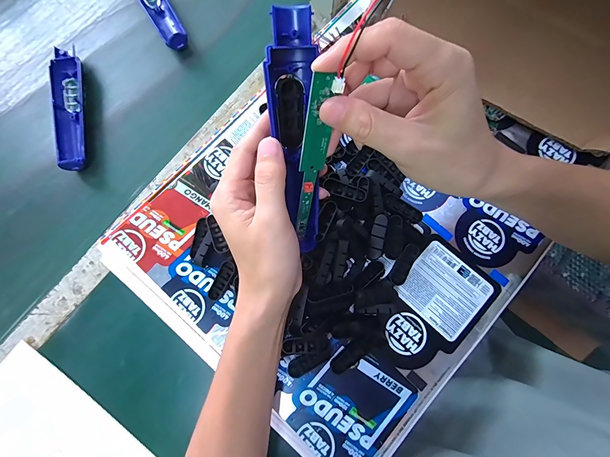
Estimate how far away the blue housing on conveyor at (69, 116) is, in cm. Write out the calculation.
Edge pixels: (65, 50), (70, 170)
Real span ≈ 15.4 cm
Apparent span = √((70 - 65)² + (170 - 50)²) = 120 px
Focal length ≈ 300 px
Depth = focal length · real span / apparent span = 300 · 15.4 / 120 = 38.5 cm
